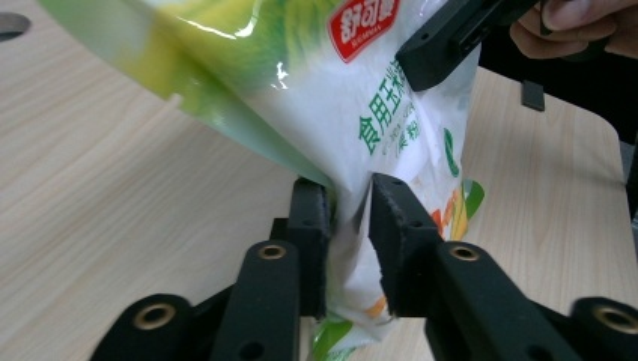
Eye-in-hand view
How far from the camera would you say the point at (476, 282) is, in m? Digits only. 0.062
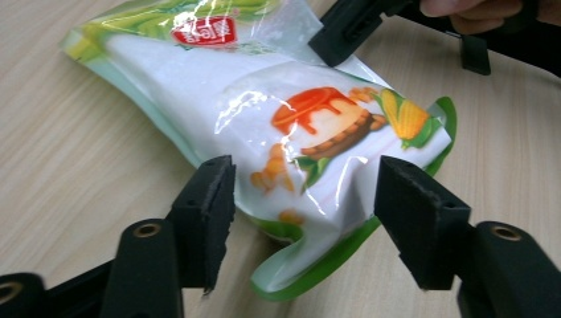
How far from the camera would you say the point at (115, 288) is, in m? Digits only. 0.050
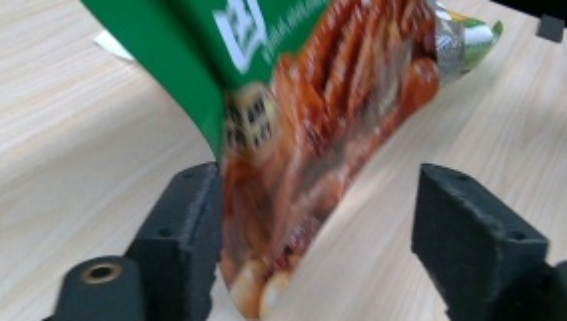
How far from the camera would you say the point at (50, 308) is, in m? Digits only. 0.170
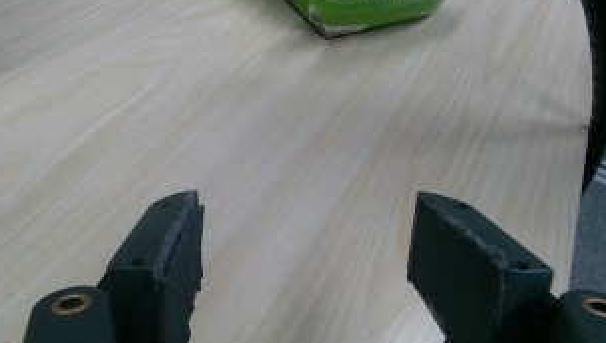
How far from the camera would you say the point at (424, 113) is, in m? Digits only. 0.263
